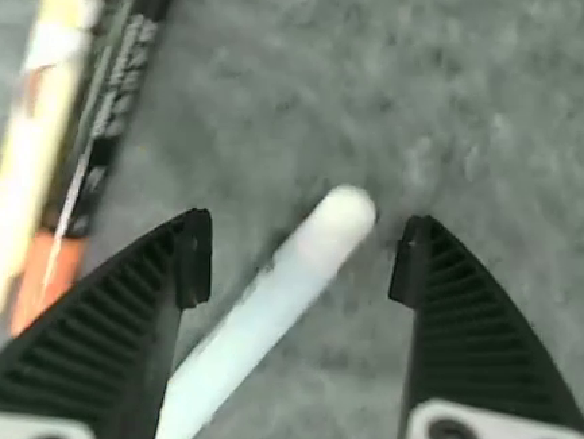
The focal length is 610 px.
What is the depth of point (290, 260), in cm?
12.7
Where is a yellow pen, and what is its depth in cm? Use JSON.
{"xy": [69, 33], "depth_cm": 11.9}
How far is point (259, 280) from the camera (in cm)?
13.0
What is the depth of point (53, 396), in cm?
8.2
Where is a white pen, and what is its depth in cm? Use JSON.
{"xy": [265, 312], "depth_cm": 12.8}
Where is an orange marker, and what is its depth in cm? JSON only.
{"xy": [143, 10], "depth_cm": 11.9}
